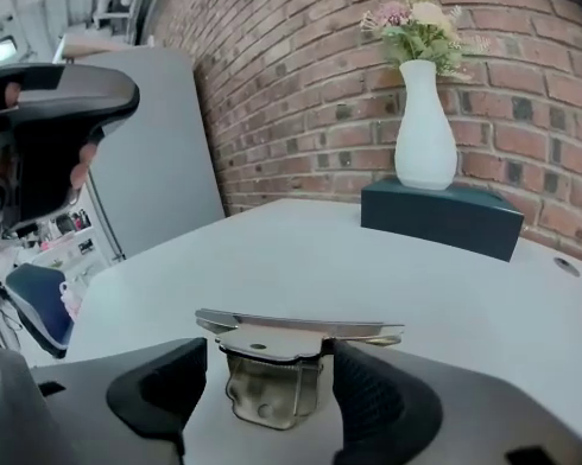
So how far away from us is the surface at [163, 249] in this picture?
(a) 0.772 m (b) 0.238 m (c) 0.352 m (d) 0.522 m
c
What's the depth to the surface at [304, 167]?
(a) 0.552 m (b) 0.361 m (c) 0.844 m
a
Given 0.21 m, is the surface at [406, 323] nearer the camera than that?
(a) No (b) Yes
b
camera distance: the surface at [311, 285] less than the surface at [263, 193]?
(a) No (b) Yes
b
